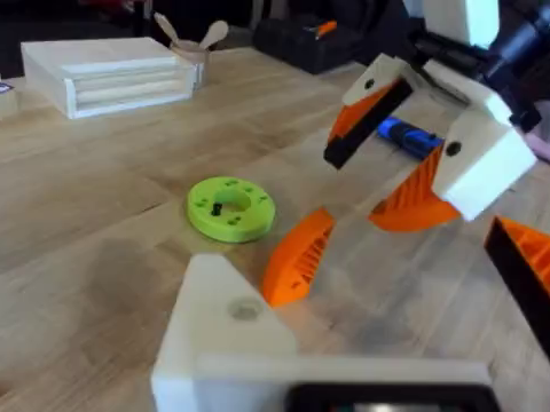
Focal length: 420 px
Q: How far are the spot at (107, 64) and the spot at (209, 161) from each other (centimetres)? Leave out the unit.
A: 19.8
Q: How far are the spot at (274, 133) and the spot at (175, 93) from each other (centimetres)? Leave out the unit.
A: 16.1
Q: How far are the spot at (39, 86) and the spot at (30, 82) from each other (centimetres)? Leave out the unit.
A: 2.7
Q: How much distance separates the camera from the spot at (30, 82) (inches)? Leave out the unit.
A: 22.6
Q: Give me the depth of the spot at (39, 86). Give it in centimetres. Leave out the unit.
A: 55.7
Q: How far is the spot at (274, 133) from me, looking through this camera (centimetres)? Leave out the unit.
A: 62.2
